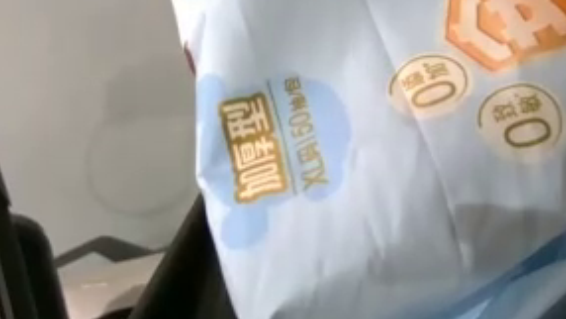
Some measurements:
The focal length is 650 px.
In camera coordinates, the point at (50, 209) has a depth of 1.18 m.
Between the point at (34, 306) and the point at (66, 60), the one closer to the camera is the point at (34, 306).
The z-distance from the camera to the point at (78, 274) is 0.94 m.
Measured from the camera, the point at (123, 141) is 1.21 m away.
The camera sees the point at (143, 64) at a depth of 1.26 m.
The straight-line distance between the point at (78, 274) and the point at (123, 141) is 0.33 m.
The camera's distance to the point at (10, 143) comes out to 1.24 m.
